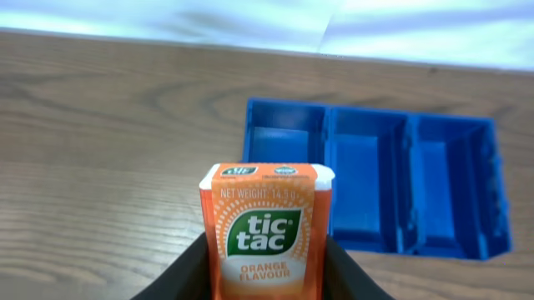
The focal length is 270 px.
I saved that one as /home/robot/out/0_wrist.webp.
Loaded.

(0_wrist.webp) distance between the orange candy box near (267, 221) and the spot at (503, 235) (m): 0.35
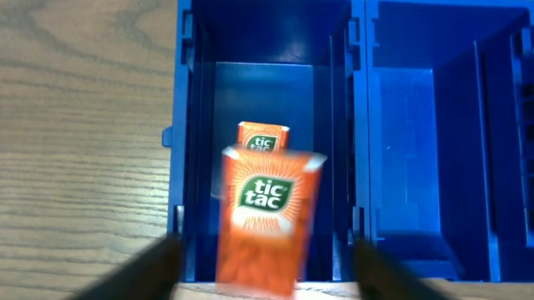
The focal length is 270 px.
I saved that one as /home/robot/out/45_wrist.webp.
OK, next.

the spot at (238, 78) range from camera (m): 0.22
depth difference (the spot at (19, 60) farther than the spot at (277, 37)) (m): 0.04
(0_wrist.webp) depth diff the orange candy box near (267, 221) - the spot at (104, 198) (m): -0.29
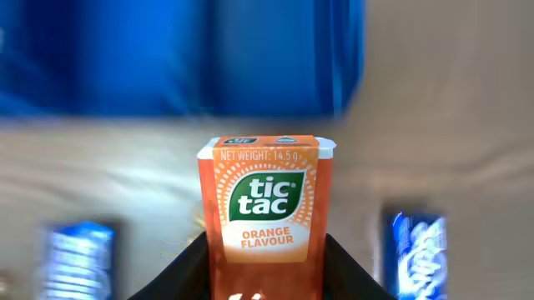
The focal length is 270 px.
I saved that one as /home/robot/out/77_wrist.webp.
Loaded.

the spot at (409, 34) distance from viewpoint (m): 0.23
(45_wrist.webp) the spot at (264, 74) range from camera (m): 0.22
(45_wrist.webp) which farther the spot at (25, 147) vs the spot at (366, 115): spot at (25, 147)
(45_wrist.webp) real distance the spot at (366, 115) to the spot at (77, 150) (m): 0.21
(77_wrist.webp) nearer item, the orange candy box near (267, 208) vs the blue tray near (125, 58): orange candy box
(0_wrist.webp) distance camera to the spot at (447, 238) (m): 0.36
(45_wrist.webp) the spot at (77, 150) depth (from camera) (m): 0.21
